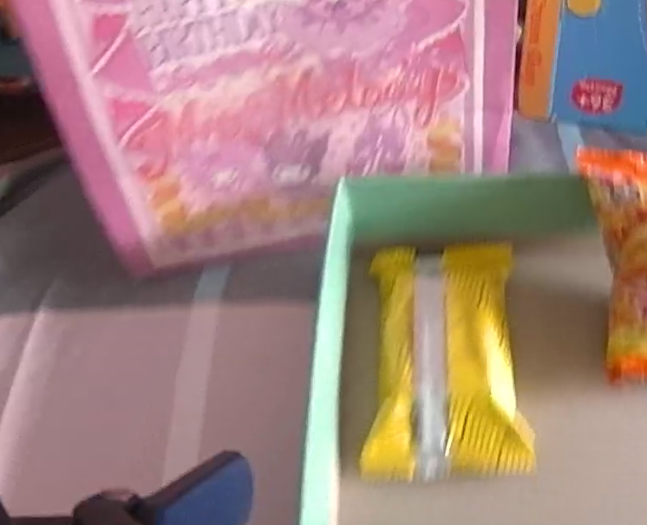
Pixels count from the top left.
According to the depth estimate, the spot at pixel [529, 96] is 40.1 cm from the camera.
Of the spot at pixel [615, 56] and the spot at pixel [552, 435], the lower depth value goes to the spot at pixel [552, 435].
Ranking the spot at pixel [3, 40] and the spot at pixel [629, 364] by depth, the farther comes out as the spot at pixel [3, 40].
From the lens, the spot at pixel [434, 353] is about 26.4 cm away.
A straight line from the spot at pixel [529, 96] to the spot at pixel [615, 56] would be 6.5 cm long.
